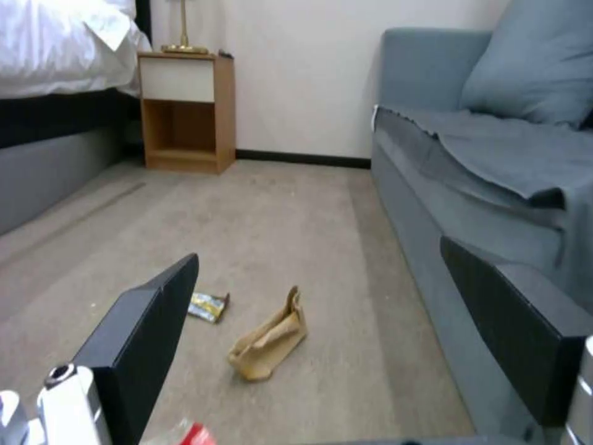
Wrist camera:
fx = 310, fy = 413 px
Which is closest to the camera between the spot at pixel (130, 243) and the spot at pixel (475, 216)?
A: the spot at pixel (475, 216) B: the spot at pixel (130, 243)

A

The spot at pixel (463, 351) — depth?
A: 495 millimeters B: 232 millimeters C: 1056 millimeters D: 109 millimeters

A

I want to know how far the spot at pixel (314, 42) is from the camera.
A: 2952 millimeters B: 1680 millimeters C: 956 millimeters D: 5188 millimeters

B

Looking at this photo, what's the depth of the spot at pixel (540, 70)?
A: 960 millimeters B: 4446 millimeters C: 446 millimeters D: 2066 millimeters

A

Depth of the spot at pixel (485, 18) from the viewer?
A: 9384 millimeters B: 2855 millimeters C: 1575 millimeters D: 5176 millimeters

C

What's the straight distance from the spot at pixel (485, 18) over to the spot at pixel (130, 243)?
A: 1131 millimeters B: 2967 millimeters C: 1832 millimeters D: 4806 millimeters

C

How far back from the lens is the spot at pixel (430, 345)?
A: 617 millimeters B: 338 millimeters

A

